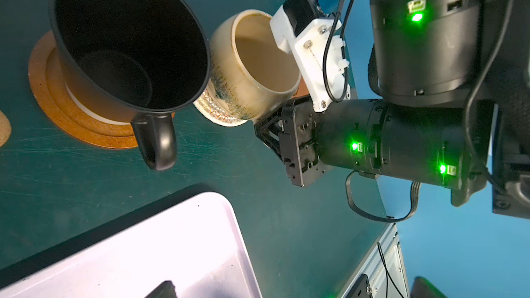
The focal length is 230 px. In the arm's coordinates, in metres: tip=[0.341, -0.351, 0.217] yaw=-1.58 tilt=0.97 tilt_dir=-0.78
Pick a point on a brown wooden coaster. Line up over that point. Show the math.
Brown wooden coaster: at (103, 134)
Spot straight below the gripper: (146, 233)
Error right in the image ≈ -0.043 m
Error up in the image ≈ 0.086 m
Image right, in the arm's axes = (cos(yaw), sin(yaw)) = (cos(-1.58), sin(-1.58)) = (-0.009, -1.000)
Image up, in the arm's axes = (-sin(yaw), cos(yaw)) = (1.000, -0.009)
Move = error right × image right + error up × image up = -0.043 × (-0.009, -1.000) + 0.086 × (1.000, -0.009) = (0.086, 0.042) m
Target = tip + move = (0.341, -0.351) + (0.086, 0.042) = (0.427, -0.309) m
Distance to move = √(0.086² + 0.042²) = 0.096 m
Lined up already (within 0.02 m)? 0.096 ≥ 0.02, so no
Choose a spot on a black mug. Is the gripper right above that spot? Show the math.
Black mug: at (131, 41)
Spot straight below the gripper: (146, 233)
Error right in the image ≈ -0.035 m
Error up in the image ≈ 0.161 m
Image right, in the arm's axes = (cos(yaw), sin(yaw)) = (cos(-1.58), sin(-1.58)) = (-0.009, -1.000)
Image up, in the arm's axes = (-sin(yaw), cos(yaw)) = (1.000, -0.009)
Move = error right × image right + error up × image up = -0.035 × (-0.009, -1.000) + 0.161 × (1.000, -0.009) = (0.161, 0.034) m
Target = tip + move = (0.341, -0.351) + (0.161, 0.034) = (0.502, -0.317) m
Distance to move = √(0.161² + 0.034²) = 0.165 m
Lined up (within 0.02 m)? 0.165 ≥ 0.02, so no
